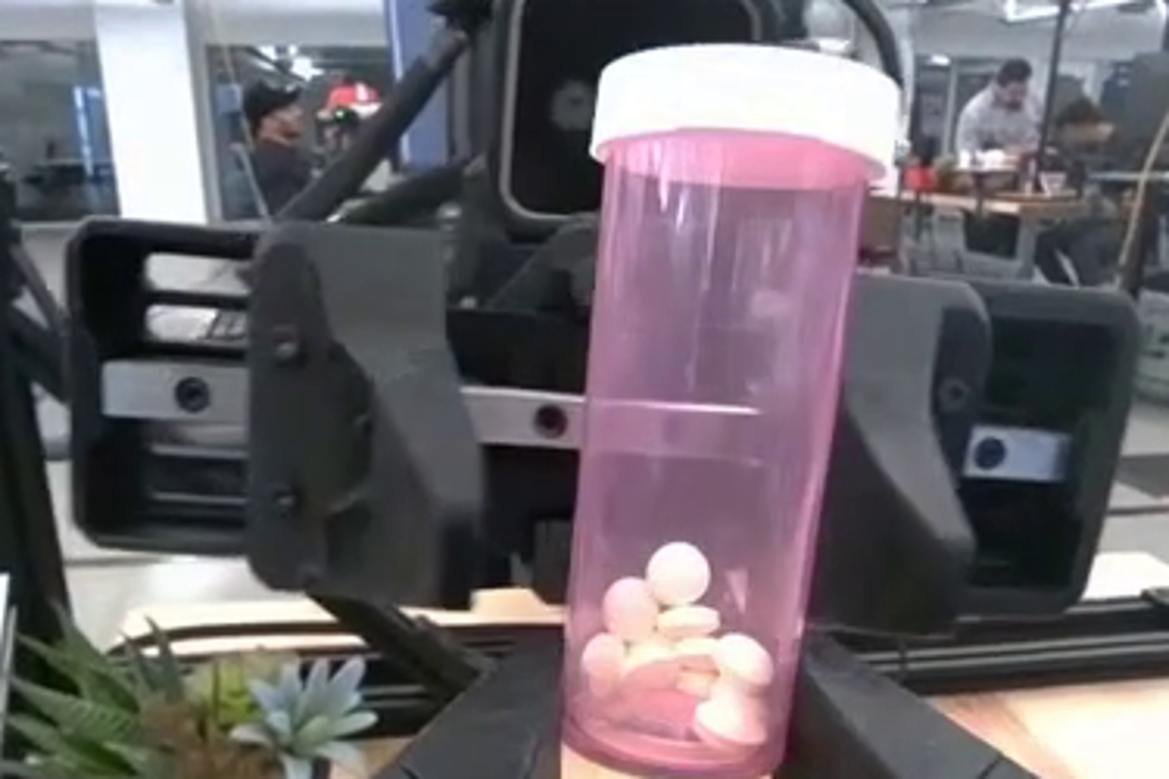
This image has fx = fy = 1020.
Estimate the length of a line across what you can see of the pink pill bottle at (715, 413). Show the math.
Real size ≈ 2.3 cm
Edges: (588, 399), (833, 426)
Apparent size = sqrt((833 - 588)^2 + (426 - 399)^2) = 246 px
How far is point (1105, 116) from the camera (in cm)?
431.4
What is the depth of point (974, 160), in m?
4.621
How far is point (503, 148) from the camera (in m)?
0.185
